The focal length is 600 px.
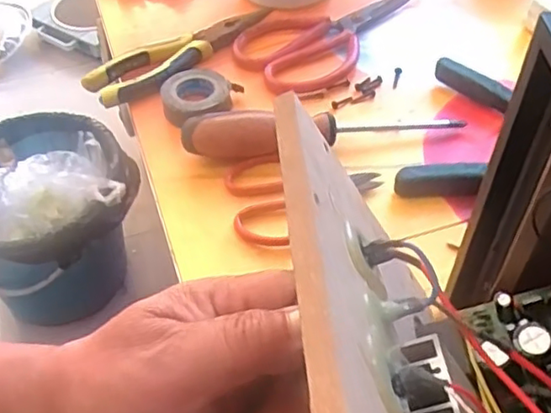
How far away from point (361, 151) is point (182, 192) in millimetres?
134

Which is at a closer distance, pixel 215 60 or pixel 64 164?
pixel 215 60

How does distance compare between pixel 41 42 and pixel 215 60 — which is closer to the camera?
pixel 215 60

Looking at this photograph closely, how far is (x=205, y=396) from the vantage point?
21.6 cm

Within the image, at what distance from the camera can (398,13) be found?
22.11 inches

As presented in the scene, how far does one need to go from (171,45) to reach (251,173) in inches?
6.64

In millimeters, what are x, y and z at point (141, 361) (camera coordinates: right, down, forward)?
(-48, 55, 216)

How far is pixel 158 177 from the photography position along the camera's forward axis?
0.439 m

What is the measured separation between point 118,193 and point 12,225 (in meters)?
0.162

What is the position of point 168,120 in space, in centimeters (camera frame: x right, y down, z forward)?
(-8.6, -6.9, 47.8)

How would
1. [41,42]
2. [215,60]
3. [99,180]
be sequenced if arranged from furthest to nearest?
[41,42]
[99,180]
[215,60]

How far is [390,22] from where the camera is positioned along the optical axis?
55.8cm

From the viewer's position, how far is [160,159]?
44.9cm

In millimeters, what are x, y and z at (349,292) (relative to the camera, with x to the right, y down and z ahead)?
(23, 27, 200)

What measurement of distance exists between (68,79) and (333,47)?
1.154 meters

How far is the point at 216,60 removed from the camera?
0.528 meters

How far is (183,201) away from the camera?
1.404ft

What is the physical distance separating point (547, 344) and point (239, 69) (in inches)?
13.45

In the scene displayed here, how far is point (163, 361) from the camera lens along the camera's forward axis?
0.213m

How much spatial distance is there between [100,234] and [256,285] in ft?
2.077

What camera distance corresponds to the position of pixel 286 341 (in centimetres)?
21.2

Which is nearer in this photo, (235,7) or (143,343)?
(143,343)

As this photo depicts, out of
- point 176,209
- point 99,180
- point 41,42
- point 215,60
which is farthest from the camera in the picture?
point 41,42
